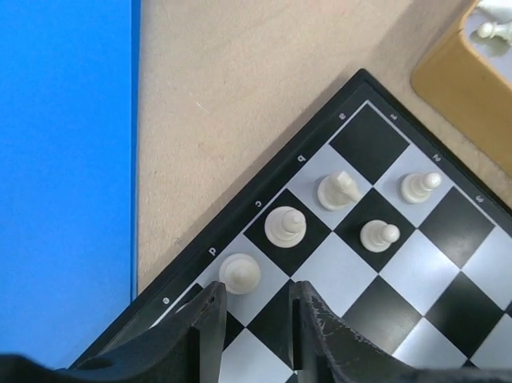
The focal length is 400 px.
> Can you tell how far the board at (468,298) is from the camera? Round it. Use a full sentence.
The board at (468,298) sits 20 cm from the camera.
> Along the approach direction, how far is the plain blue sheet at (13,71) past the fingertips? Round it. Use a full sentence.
In the pointing direction, the distance still to close between the jaws and the plain blue sheet at (13,71) is 10 cm.
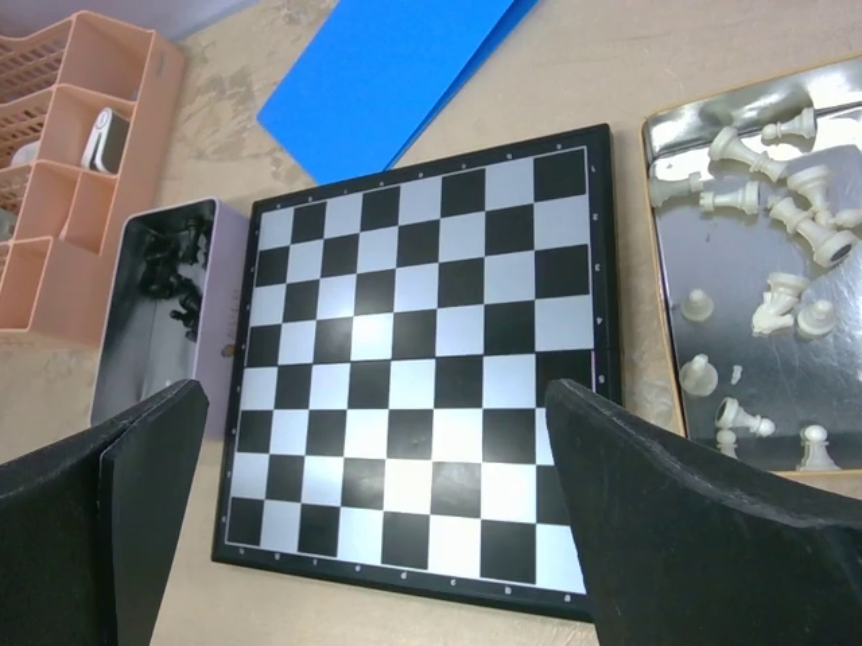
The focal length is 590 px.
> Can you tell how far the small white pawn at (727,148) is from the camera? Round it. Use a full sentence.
The small white pawn at (727,148) sits 32 cm from the camera.
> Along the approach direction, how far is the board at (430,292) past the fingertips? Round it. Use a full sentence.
In the pointing direction, the distance still to close between the jaws and the board at (430,292) is 18 cm.
